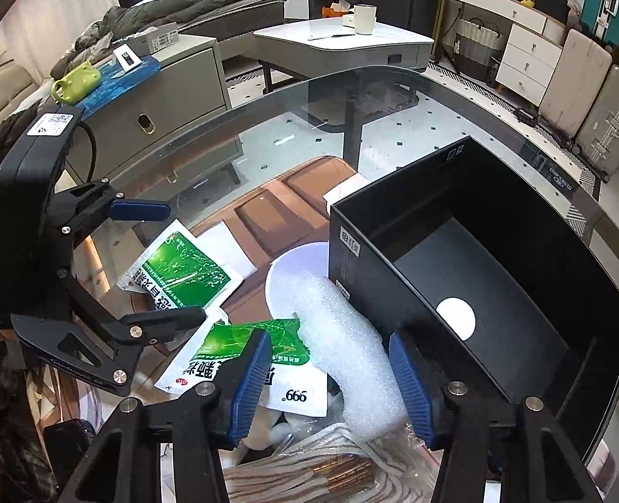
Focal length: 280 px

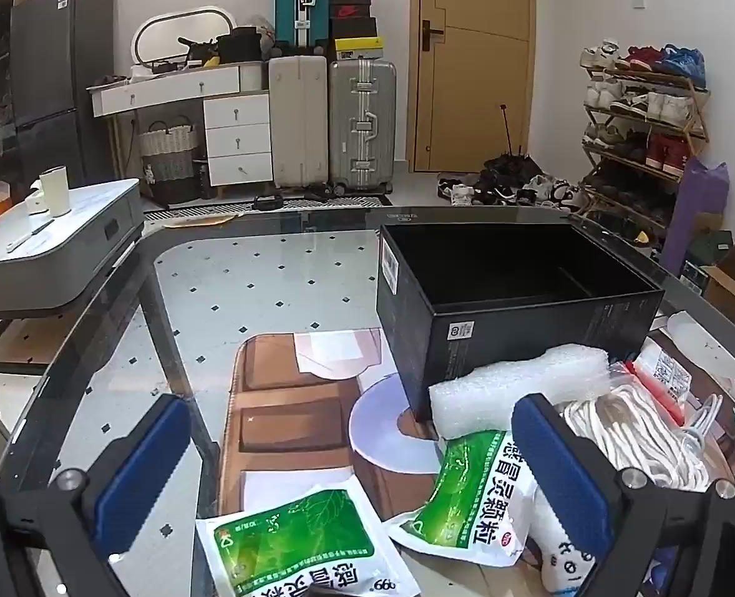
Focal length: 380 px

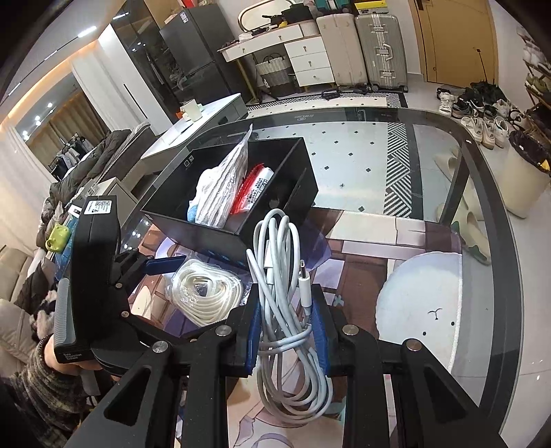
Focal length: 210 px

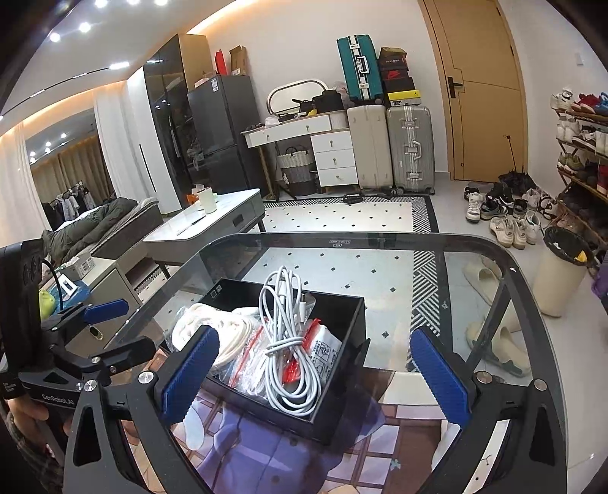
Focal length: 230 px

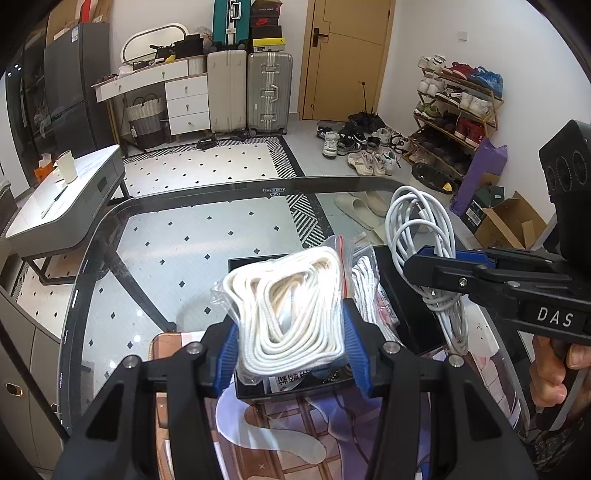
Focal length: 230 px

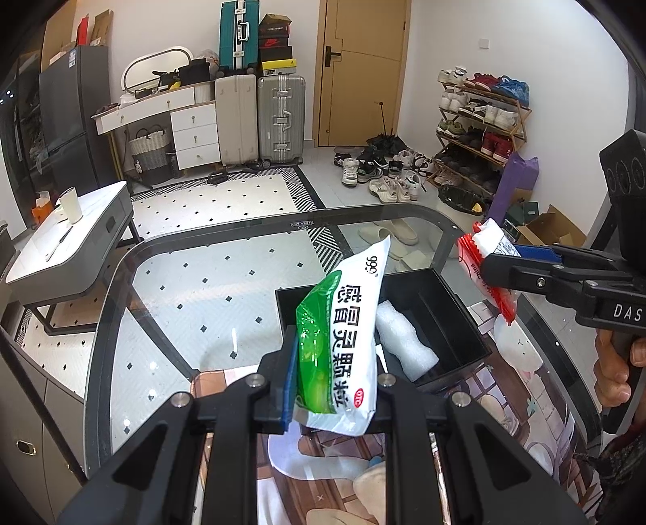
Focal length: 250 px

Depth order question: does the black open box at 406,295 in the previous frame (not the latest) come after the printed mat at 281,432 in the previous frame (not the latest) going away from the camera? Yep.
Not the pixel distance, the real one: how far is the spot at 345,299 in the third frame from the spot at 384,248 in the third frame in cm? 5.9 centimetres.
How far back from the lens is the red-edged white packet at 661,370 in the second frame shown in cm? 20.0 centimetres.
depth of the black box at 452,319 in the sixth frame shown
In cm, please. 22.9 centimetres.
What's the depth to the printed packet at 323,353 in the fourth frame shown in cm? 19.2 centimetres.
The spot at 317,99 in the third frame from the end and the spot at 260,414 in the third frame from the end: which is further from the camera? The spot at 317,99 in the third frame from the end.
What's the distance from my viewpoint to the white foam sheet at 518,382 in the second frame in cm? 16.5 centimetres.
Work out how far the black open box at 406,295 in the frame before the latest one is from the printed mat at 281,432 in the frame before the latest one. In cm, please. 18.3 centimetres.
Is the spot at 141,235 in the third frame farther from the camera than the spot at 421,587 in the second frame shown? Yep.
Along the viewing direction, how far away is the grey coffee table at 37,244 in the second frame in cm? 63.1 centimetres.
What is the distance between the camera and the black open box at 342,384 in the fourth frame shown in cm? 16.5 centimetres.
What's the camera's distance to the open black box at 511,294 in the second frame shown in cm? 32.6 centimetres.
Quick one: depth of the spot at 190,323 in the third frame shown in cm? 19.2 centimetres.
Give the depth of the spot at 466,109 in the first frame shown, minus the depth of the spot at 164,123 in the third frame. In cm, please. -214.6 centimetres.
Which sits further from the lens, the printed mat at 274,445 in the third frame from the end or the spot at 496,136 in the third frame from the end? The spot at 496,136 in the third frame from the end.
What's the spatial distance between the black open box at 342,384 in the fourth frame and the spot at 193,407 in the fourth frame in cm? 17.5 centimetres.
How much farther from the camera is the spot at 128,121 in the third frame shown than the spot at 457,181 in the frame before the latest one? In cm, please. 111.0 centimetres.
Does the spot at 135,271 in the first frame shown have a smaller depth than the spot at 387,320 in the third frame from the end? Yep.
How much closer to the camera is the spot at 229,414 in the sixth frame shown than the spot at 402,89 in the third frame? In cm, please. 116.9 centimetres.
